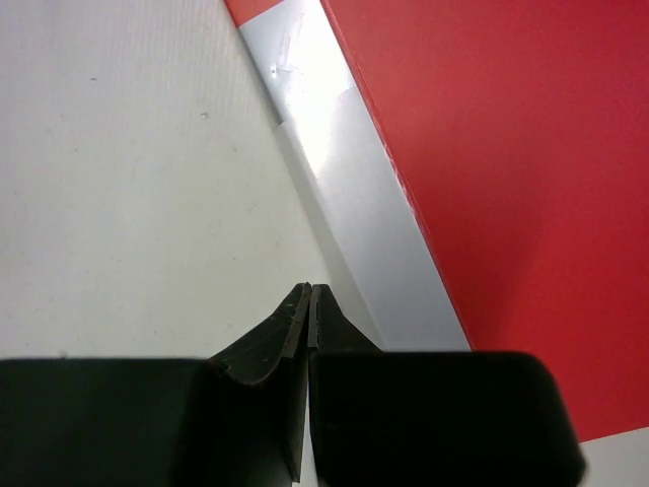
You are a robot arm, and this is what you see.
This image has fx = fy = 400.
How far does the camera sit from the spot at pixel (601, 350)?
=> 6.8 inches
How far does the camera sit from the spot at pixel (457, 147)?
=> 6.6 inches
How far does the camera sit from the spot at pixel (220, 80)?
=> 7.2 inches
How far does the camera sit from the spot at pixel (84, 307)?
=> 9.0 inches
